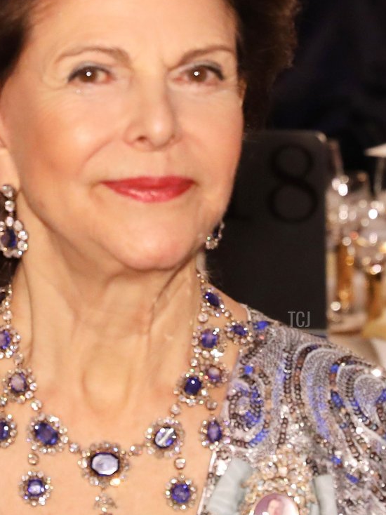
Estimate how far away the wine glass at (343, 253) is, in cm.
310.4
